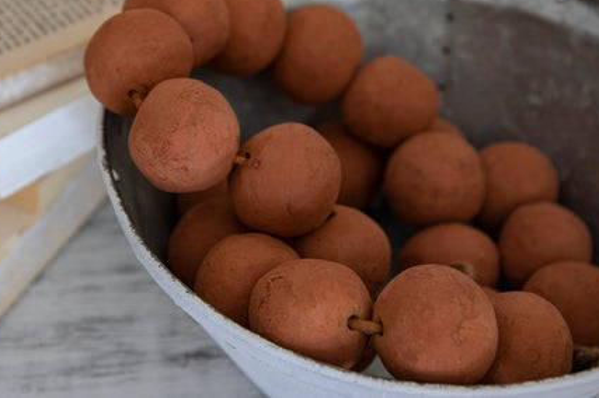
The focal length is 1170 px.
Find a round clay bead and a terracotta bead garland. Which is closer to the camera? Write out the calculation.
Round clay bead: at (435, 327), depth ≈ 38.6 cm
Terracotta bead garland: at (307, 188), depth ≈ 43.9 cm
Comparison: 38.6 < 43.9
Closer to the camera: round clay bead
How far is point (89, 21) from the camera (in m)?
0.58
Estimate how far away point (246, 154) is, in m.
0.44
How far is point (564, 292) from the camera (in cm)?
47.7
